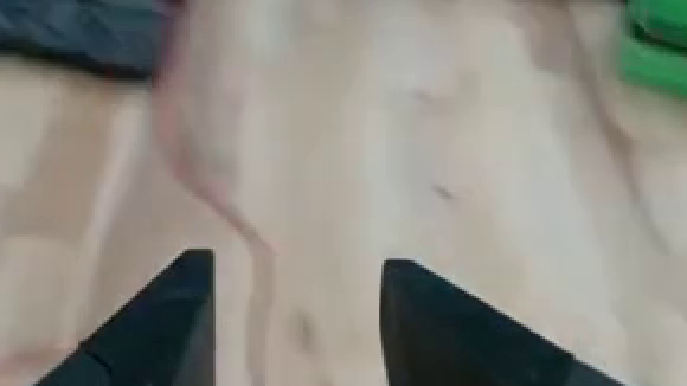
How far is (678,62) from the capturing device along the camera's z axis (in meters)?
0.617

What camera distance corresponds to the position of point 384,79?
58.2 centimetres

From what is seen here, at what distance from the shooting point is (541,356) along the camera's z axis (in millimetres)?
80

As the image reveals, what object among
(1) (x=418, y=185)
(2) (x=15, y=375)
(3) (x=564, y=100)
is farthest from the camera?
(3) (x=564, y=100)

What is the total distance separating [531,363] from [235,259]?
0.375 meters

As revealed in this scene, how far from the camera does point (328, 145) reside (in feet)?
1.713

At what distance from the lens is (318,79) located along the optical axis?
1.859ft

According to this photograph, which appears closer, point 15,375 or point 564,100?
point 15,375

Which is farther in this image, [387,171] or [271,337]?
[387,171]

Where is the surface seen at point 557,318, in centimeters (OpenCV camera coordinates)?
(12.0, 7.1, 46.5)

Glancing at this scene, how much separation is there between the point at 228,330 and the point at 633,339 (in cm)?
23.1

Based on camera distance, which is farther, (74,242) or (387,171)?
(387,171)

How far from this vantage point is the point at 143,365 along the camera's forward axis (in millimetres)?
70

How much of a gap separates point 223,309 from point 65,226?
107mm

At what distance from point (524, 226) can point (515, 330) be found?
434mm

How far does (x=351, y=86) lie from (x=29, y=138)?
23.3 cm

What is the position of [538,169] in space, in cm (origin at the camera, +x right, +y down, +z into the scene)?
(13.0, -1.7, 54.7)

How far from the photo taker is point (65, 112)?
49.2 cm

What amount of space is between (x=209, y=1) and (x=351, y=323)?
0.308 metres

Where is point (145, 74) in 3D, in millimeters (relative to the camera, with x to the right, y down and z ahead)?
(-138, -82, 517)

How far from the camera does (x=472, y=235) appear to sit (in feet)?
1.621

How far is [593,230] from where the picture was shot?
1.704 ft

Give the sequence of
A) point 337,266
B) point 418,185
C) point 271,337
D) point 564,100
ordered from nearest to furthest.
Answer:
point 271,337
point 337,266
point 418,185
point 564,100
